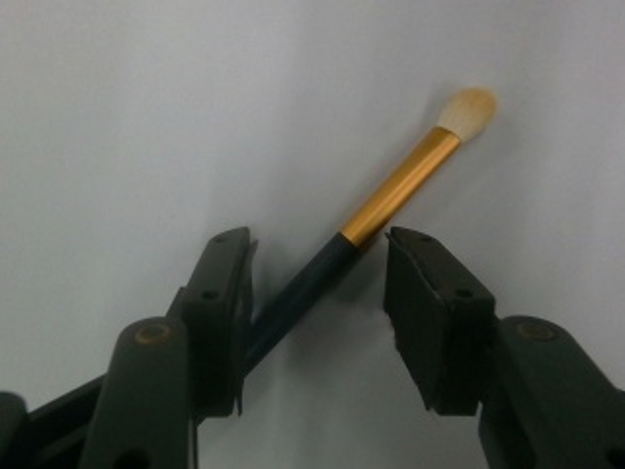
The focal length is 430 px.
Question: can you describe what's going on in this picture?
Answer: a slim makeup brush with a dark handle, a gold-coloured metal section and pale bristles is lying diagonally on a plain, light grey surface. the dark jaws of a gripper are open on either side of it.

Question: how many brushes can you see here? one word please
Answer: one

Question: Compute the depth of point column 565, row 237 in camera coordinates. Use mm. Digits only.
Answer: 115

Question: closer to camera: point column 553, row 325 or the makeup brush at column 397, row 180?
Answer: point column 553, row 325

Question: So how far away from us is point column 379, row 401 in this picture in mm? Digits only.
Answer: 113

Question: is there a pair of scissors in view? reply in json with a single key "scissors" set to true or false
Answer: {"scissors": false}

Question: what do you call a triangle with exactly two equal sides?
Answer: it's called an isosceles triangle.

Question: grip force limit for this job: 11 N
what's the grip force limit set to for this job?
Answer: the grip force limit is 11 N.

